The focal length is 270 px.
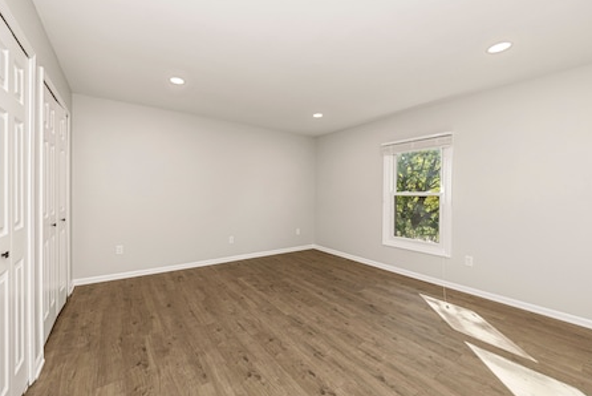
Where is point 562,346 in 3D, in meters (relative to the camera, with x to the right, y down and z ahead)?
(2.18, 1.21, 1.91)

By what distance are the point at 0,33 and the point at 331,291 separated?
128 inches

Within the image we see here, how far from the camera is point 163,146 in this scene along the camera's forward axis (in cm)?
434

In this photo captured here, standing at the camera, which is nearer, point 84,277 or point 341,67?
point 341,67

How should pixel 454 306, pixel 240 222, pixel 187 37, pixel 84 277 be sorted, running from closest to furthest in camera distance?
1. pixel 187 37
2. pixel 454 306
3. pixel 84 277
4. pixel 240 222

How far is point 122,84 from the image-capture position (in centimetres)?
344

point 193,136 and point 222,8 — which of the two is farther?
point 193,136

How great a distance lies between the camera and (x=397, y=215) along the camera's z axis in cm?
412

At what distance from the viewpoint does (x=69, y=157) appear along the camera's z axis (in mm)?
3579

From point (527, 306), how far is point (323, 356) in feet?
7.51

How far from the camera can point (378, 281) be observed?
368 cm

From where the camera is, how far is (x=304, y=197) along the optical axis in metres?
5.67

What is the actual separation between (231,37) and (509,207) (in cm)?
319

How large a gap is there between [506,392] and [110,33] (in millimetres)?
3769

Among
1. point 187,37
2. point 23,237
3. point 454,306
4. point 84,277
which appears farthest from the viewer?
point 84,277

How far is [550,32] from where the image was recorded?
1810 millimetres

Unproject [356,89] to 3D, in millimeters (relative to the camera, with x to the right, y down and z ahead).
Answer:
(750, -1256, 3134)

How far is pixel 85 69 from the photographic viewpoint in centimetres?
310

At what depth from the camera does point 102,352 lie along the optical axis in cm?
228

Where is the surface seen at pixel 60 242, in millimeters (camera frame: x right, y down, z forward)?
(-2201, 433, 3006)

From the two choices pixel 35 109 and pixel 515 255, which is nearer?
pixel 35 109

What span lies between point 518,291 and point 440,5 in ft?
9.37

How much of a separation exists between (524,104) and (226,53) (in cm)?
302
